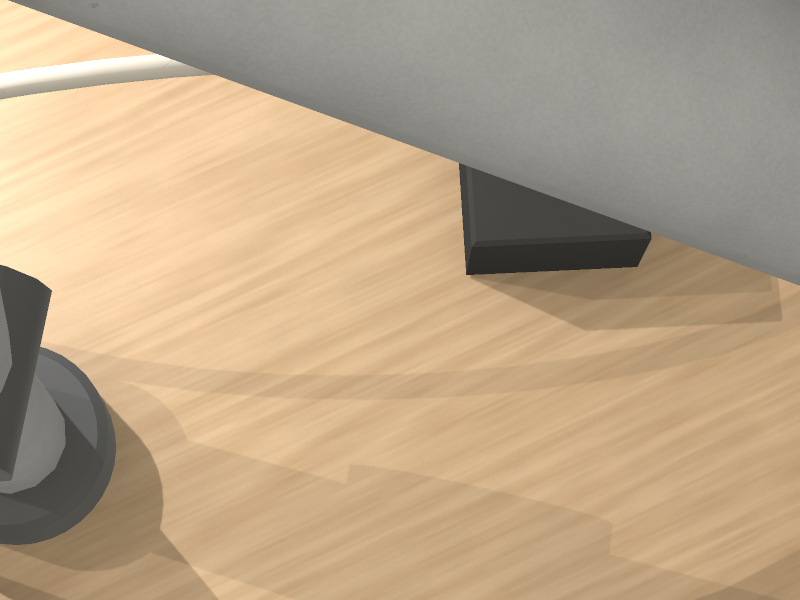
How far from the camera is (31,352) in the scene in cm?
68.4

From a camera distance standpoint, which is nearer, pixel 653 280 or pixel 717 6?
pixel 717 6

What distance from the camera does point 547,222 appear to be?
0.827 metres

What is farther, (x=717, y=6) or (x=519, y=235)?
(x=519, y=235)

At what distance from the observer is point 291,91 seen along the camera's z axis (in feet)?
0.993

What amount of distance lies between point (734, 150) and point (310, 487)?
540 mm

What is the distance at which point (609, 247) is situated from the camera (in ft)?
2.749

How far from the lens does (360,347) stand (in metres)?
0.861

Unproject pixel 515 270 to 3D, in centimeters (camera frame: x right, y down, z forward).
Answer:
(5.1, -1.3, 86.5)

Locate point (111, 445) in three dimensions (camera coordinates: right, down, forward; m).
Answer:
(-0.123, 0.062, 0.827)

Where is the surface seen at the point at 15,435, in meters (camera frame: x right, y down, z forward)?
(-0.134, 0.047, 0.678)

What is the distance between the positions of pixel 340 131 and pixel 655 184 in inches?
22.40

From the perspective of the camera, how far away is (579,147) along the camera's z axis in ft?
1.034

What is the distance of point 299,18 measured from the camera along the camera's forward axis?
28.7 centimetres

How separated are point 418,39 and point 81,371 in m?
0.551

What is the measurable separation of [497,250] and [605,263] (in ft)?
0.189

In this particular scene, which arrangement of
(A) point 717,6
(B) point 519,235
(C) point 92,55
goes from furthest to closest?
(C) point 92,55, (B) point 519,235, (A) point 717,6

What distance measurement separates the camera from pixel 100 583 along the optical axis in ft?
2.728

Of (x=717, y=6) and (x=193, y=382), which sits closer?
(x=717, y=6)

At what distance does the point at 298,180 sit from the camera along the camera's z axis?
880mm

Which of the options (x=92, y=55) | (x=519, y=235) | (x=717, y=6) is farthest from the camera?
(x=92, y=55)

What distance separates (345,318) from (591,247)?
114 millimetres

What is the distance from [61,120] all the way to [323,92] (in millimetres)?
603
